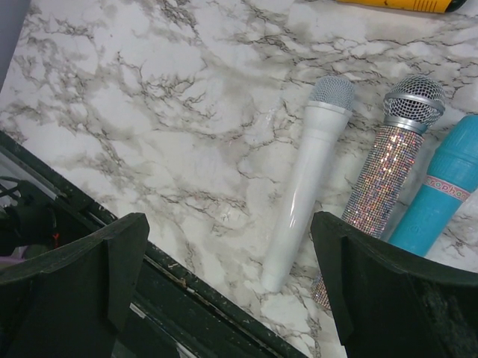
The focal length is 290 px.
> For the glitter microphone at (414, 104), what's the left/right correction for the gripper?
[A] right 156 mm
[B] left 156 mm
A
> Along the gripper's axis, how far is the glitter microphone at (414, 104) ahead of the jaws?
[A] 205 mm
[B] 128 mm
B
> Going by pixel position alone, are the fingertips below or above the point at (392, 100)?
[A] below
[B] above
A
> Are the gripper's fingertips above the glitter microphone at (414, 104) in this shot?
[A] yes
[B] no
B
